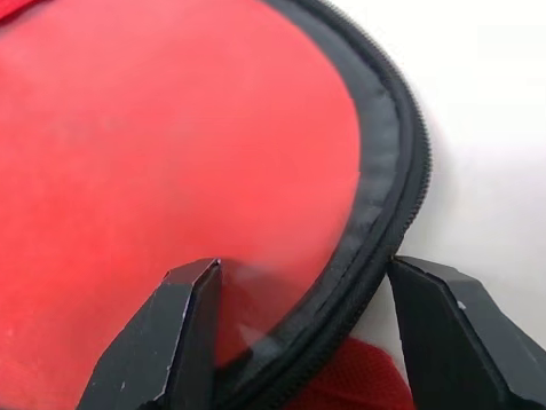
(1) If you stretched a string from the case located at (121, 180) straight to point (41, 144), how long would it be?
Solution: The real-world distance between the case located at (121, 180) and point (41, 144) is approximately 2.7 cm.
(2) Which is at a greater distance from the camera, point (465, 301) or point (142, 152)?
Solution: Ranking point (465, 301) and point (142, 152) by depth, the farther comes out as point (142, 152).
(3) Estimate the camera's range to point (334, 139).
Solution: Along the camera's viewing axis, point (334, 139) is 11.5 cm out.
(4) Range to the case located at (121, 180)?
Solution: The image puts the case located at (121, 180) at a depth of 10.9 cm.
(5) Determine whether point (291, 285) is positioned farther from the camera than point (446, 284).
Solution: yes
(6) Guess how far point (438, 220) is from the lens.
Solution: The camera sees point (438, 220) at a depth of 12.5 cm.
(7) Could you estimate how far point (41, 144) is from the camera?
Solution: The z-distance from the camera to point (41, 144) is 11.6 cm.
